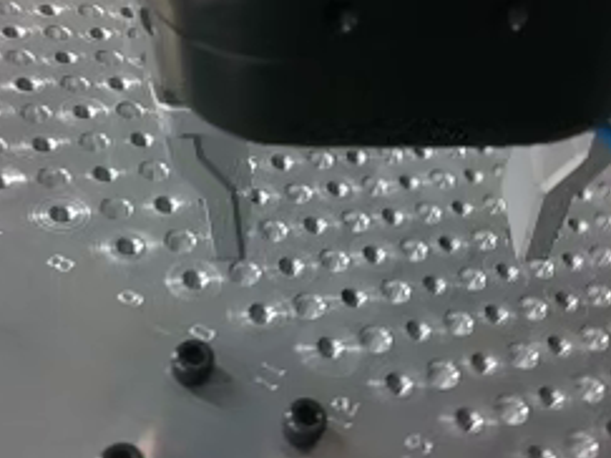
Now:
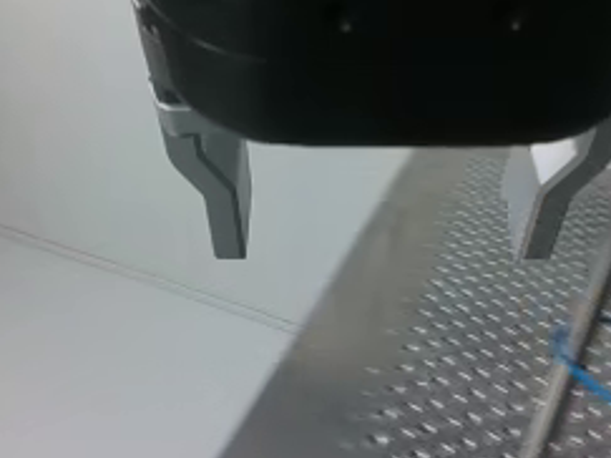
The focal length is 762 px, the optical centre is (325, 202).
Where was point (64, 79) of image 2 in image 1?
out of view
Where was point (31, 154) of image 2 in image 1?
out of view
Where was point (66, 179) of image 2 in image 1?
out of view
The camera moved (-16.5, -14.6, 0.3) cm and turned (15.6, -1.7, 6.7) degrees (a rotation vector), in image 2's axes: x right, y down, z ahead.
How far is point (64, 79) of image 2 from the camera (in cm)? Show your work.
In image 1: out of view, so can't triangulate
Estimated depth ~ 147.0 cm
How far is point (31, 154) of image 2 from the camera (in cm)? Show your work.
In image 1: out of view, so can't triangulate
Estimated depth ~ 157.6 cm
